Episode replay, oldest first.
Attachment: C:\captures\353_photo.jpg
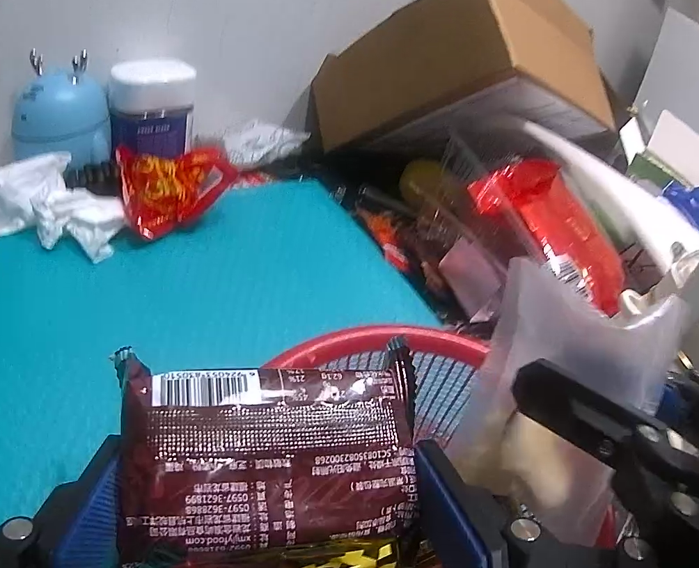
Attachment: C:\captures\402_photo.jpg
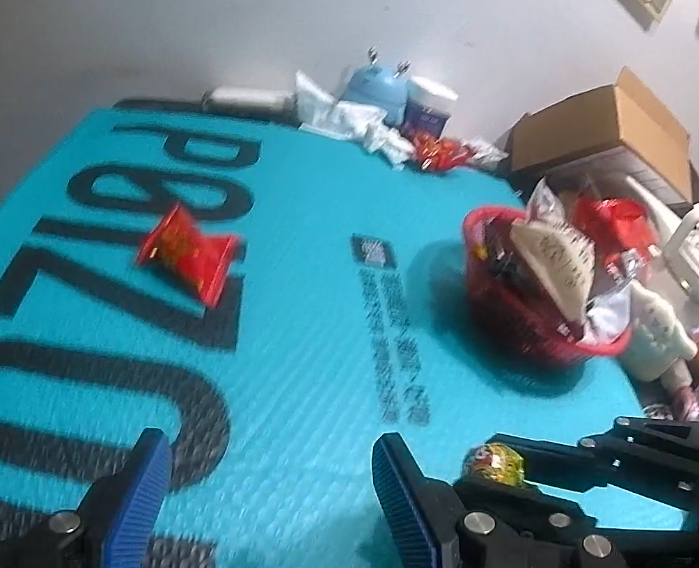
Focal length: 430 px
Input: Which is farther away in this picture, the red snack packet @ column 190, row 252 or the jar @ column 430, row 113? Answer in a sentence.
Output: Ranking the red snack packet @ column 190, row 252 and the jar @ column 430, row 113 by depth, the farther comes out as the jar.
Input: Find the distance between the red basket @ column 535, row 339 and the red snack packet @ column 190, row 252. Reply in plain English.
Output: Straight-line distance, the red basket @ column 535, row 339 to the red snack packet @ column 190, row 252: 25.2 cm.
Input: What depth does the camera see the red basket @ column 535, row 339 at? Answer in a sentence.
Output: The estimated depth of the red basket @ column 535, row 339 from the camera is 29.8 cm.
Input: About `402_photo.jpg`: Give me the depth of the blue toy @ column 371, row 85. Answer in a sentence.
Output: From where the picture was taken, the blue toy @ column 371, row 85 is about 53.1 cm away.
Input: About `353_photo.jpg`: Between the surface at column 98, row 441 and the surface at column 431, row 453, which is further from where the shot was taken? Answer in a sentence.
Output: As for the surface at column 431, row 453 and the surface at column 98, row 441, the farther away is the surface at column 98, row 441.
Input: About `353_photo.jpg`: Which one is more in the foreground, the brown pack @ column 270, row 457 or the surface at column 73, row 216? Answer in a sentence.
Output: Depth-wise, of the brown pack @ column 270, row 457 and the surface at column 73, row 216, the nearer is the brown pack @ column 270, row 457.
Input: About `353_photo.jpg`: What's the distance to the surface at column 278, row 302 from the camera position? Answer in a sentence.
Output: From the lens, the surface at column 278, row 302 is about 26.5 cm away.
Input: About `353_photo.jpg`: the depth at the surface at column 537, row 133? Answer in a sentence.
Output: The z-distance from the camera to the surface at column 537, row 133 is 30.9 cm.
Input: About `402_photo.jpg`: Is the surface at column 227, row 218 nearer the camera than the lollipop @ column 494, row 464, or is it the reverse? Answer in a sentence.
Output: Of the surface at column 227, row 218 and the lollipop @ column 494, row 464, the one in front from the camera's view is the lollipop @ column 494, row 464.
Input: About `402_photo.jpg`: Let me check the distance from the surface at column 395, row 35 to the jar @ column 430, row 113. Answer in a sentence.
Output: The straight-line distance between the surface at column 395, row 35 and the jar @ column 430, row 113 is 12.6 cm.
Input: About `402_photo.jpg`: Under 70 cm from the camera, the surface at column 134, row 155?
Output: Yes
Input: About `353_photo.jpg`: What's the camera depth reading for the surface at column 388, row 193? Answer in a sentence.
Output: From the look of it, the surface at column 388, row 193 is 42.5 cm from the camera.
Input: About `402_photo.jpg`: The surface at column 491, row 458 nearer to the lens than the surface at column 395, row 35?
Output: Yes
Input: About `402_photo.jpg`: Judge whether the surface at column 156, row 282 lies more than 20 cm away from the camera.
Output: Yes
